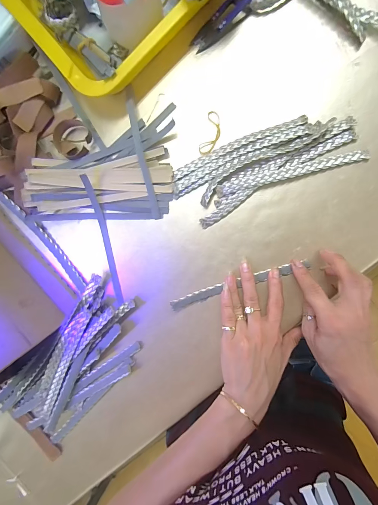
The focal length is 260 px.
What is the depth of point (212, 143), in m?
0.307
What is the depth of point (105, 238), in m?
0.320
